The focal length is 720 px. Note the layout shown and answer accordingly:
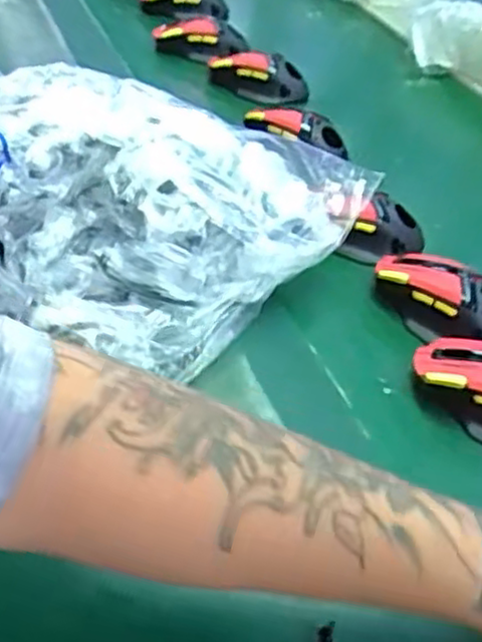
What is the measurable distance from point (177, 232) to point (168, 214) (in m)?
0.016

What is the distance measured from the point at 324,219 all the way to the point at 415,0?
2.100 feet

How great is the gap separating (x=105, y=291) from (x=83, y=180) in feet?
0.279

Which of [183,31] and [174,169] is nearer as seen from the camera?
[174,169]

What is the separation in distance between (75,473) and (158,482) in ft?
0.107

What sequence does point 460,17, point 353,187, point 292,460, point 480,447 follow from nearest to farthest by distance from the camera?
point 292,460
point 480,447
point 353,187
point 460,17

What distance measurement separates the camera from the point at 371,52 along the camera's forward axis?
1030 millimetres

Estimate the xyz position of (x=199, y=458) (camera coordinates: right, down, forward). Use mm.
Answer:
(-17, 55, 287)

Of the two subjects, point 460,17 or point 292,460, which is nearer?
point 292,460

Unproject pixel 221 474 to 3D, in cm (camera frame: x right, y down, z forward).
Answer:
(-0.8, 6.2, 28.7)

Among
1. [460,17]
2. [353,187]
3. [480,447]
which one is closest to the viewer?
[480,447]

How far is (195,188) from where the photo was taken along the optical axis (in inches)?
19.90

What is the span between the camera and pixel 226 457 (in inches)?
11.44

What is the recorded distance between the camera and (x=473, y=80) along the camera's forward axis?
0.873 m

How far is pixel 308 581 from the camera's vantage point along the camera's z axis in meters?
0.306

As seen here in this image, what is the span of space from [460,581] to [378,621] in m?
0.099

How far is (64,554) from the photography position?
0.301 meters

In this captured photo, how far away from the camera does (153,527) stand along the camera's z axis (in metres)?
0.286

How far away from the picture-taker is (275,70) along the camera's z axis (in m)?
0.785

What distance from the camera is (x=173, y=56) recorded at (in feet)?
2.774

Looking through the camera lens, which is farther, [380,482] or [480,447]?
[480,447]

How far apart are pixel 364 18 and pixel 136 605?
0.886 m

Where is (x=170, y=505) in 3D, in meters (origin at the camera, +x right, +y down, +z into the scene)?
(-0.028, 0.072, 0.281)
